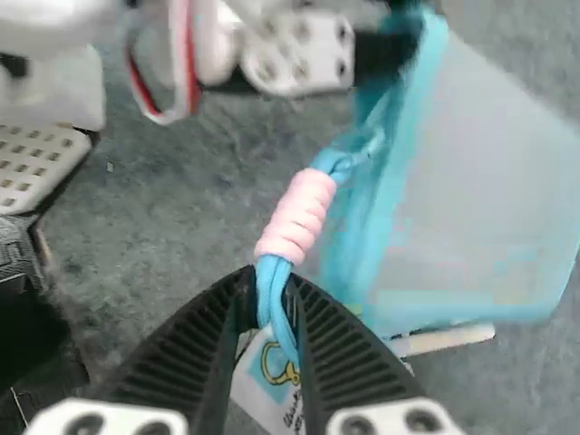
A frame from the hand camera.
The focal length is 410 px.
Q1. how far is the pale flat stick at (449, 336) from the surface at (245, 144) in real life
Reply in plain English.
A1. The direct distance between the surface at (245, 144) and the pale flat stick at (449, 336) works out to 0.181 m.

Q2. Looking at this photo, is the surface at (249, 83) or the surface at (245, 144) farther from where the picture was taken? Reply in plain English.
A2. Between the surface at (249, 83) and the surface at (245, 144), the one lying at greater depth is the surface at (245, 144).

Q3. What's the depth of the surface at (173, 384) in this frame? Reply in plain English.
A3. The surface at (173, 384) sits 0.084 m from the camera.

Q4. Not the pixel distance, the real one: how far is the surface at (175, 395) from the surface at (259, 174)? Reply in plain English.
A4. A string stretched from the surface at (175, 395) to the surface at (259, 174) would measure 0.181 m.

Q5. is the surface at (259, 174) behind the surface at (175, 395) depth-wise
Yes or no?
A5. Yes.

